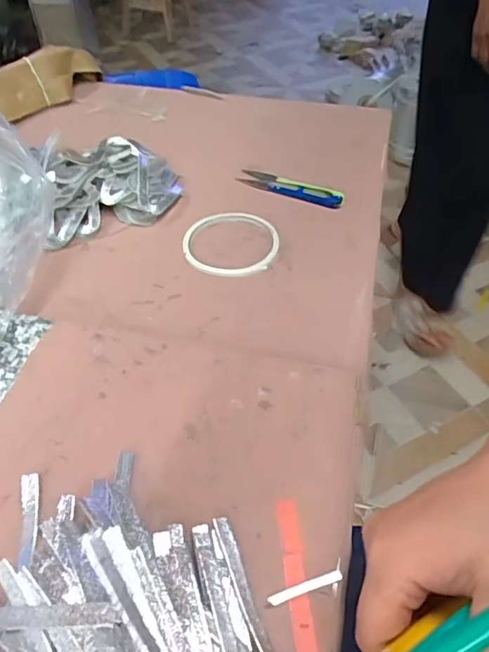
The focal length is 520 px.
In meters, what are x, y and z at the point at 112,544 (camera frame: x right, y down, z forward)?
(-0.056, 0.093, 0.222)

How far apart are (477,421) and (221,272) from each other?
3.025 ft

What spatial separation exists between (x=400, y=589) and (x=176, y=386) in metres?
0.19

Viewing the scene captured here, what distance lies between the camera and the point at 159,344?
0.38 m

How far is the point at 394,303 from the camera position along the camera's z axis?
1.40 m

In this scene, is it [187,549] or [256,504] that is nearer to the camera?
[187,549]

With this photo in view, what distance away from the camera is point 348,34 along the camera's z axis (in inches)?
101.06

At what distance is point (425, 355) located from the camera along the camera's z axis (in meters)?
1.30

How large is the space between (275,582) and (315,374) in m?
0.14

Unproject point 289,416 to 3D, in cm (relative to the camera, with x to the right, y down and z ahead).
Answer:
(3.0, 5.9, 34.0)

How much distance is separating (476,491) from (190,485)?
0.16 meters

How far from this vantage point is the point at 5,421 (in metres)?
0.34

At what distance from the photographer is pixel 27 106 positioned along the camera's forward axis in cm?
65.5

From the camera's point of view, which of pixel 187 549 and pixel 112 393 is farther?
pixel 112 393

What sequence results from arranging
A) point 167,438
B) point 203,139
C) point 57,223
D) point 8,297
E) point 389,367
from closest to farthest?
point 167,438
point 8,297
point 57,223
point 203,139
point 389,367

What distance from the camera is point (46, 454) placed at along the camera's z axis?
1.048 ft

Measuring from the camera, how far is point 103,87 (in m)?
0.70

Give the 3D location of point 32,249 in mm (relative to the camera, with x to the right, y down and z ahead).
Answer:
(-161, -58, 396)

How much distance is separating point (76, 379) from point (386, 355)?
1060mm

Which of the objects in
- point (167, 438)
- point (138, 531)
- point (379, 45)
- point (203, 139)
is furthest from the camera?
point (379, 45)

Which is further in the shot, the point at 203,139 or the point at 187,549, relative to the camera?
the point at 203,139

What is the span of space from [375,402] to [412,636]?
1041mm

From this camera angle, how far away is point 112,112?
26.32 inches
